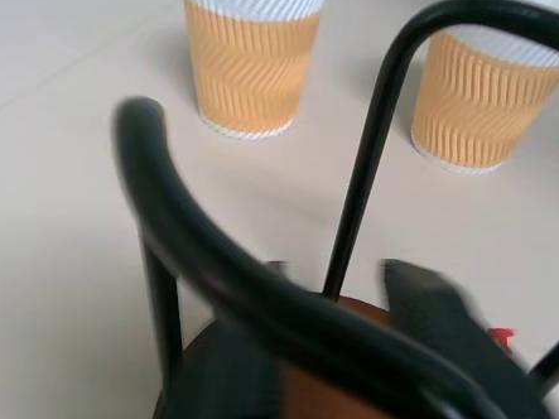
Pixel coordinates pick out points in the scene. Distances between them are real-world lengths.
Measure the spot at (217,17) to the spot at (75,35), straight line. About 0.161 meters.
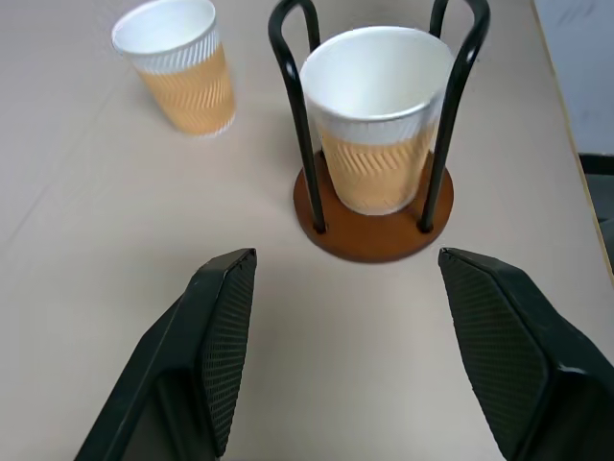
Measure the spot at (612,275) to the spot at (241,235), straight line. About 0.219 meters.
